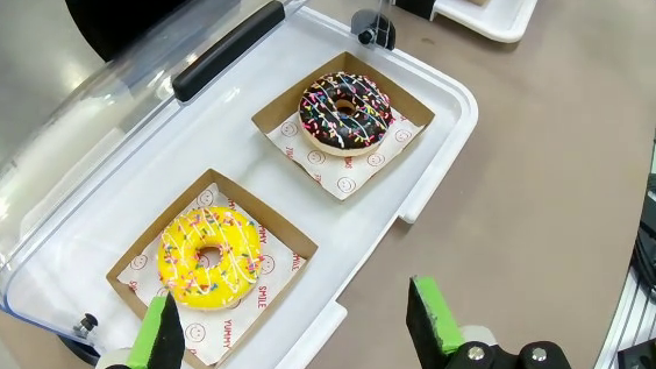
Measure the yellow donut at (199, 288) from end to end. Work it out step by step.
Real size ≈ 9.0 cm
Opposite edges: (158, 258), (261, 258)
Size in the image = 261 - 158 = 103 px
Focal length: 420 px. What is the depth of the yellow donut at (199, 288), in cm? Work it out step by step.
Depth = focal length · real size / size in the image = 420 · 9.0 / 103 = 36.7 cm
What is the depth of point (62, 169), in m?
0.228
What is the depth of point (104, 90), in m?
0.250
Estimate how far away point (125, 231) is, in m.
0.403
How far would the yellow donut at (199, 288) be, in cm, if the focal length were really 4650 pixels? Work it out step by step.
Depth = focal length · real size / size in the image = 4650 · 9.0 / 103 = 406.3 cm
